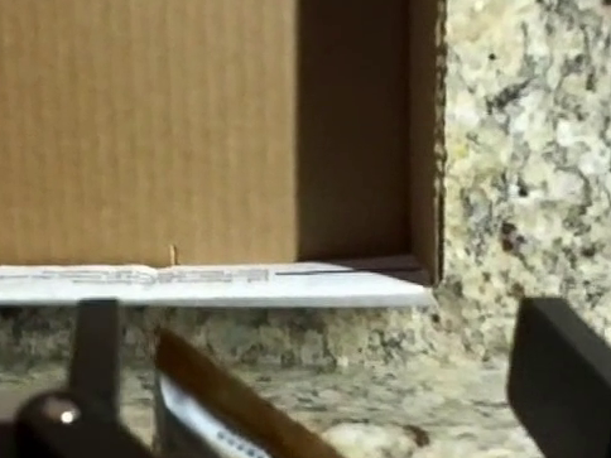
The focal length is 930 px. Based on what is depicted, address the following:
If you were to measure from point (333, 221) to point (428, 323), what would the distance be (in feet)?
0.158

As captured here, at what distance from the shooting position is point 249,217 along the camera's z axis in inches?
12.52

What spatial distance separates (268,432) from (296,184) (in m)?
0.146

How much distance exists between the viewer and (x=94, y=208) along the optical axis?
1.039ft

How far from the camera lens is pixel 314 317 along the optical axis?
32.5cm

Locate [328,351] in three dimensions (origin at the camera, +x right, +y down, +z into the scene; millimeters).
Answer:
(7, 43, 326)

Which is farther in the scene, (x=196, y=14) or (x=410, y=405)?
(x=196, y=14)

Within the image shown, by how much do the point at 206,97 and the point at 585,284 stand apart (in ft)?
0.460

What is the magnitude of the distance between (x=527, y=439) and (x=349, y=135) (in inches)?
5.10

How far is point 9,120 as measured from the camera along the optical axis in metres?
0.314

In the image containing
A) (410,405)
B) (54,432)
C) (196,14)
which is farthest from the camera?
(196,14)

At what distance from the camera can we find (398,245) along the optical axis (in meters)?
0.319

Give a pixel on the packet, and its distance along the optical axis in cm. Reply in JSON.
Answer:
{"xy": [253, 448], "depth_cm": 18.0}

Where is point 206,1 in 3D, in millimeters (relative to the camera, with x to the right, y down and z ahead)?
(-34, -76, 311)

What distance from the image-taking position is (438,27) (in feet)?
0.911

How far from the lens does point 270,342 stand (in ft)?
1.069

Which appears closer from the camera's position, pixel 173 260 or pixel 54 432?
pixel 54 432

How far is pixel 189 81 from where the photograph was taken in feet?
1.029
